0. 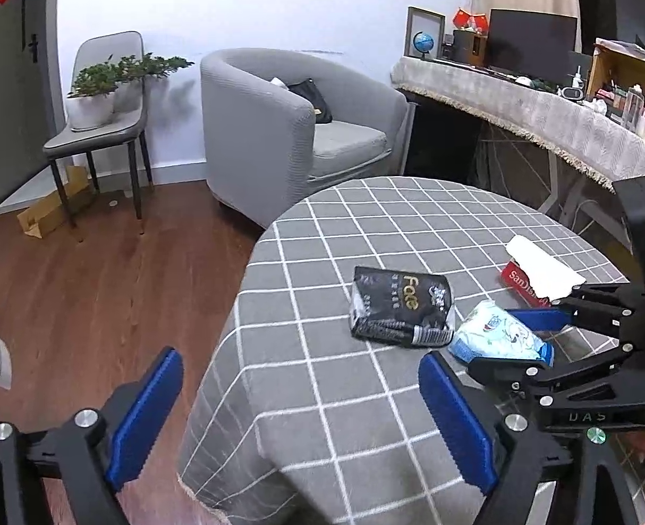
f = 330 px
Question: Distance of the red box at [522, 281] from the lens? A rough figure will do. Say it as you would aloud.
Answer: twenty-five centimetres

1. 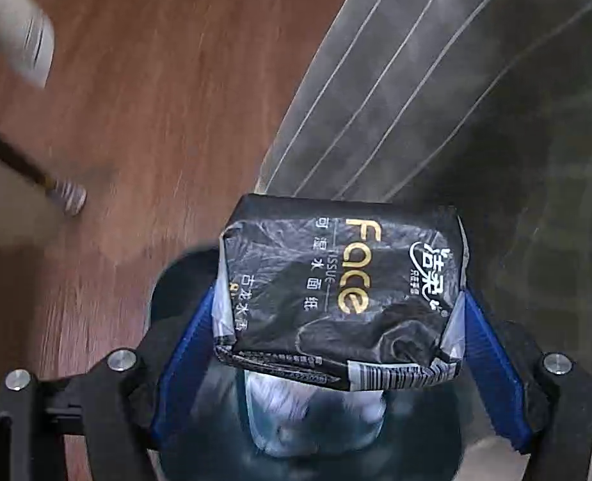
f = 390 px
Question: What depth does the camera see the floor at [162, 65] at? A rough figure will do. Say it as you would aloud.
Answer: eighty-one centimetres

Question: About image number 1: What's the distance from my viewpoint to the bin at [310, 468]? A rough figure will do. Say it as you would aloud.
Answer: forty-seven centimetres

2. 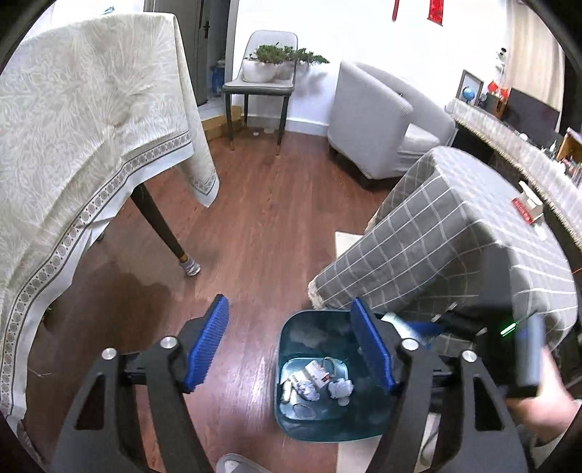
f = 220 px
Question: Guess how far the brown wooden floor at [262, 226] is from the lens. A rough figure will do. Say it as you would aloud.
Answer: eighty-nine centimetres

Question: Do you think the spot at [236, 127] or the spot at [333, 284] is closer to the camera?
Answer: the spot at [333, 284]

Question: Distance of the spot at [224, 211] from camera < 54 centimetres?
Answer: no

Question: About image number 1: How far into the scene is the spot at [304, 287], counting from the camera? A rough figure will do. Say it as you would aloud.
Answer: eleven centimetres

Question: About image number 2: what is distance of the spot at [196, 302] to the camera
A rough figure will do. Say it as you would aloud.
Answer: sixty-three centimetres

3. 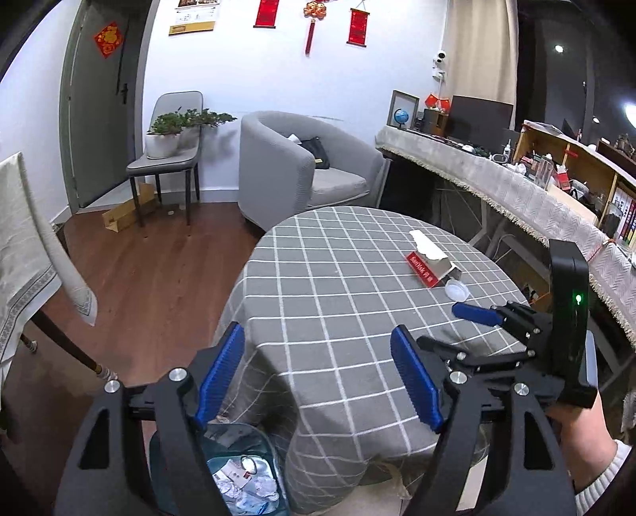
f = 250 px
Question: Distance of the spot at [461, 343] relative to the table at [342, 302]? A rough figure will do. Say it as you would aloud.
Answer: sixteen centimetres

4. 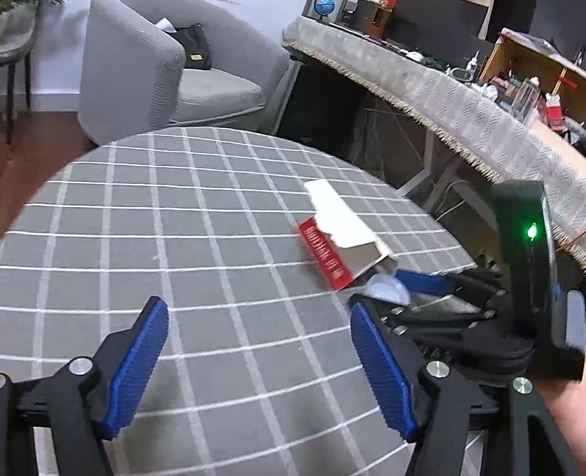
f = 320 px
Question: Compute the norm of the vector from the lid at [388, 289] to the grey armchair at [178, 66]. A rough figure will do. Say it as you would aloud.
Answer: seventy-six centimetres

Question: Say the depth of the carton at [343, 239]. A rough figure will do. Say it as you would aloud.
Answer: twenty-one centimetres

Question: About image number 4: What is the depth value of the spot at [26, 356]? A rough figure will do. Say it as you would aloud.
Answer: twelve centimetres

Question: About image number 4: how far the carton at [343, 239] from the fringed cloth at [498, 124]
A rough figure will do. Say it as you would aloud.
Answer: seventy-nine centimetres

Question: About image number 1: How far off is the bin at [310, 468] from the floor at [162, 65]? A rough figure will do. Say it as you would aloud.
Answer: eighty-five centimetres

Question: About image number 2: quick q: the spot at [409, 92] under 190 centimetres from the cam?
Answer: yes

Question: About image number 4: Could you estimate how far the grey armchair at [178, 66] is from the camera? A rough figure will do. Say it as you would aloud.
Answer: seventy-one centimetres

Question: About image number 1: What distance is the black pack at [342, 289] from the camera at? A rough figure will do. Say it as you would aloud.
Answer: eleven centimetres

